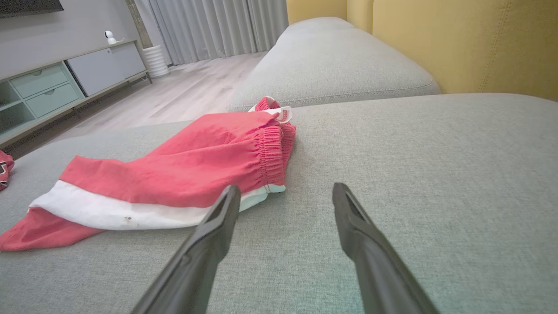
> how far pixel x=411, y=28 from pixel x=270, y=249
In cm, please.
About 89.0 cm
> Which is at a greater distance from the camera, pixel x=228, y=13 or pixel x=535, y=107?
Pixel x=228, y=13
> How far from the camera would you say pixel x=411, y=28 is? In cm, please.
About 76.2 cm
> Between pixel x=522, y=81 and pixel x=218, y=41, what's closest to the camera?
Pixel x=522, y=81
> distance camera pixel x=517, y=43
In cm, please.
About 40.1 cm
> What's the range from the camera to pixel x=270, y=249? In cm, please.
About 16.9 cm
> I'd like to know the distance between pixel x=517, y=43 and pixel x=535, y=107. In cm, please.
About 19.1 cm
> How far is pixel x=228, y=13 away from pixel x=218, y=41? In cm, please.
About 40.5 cm
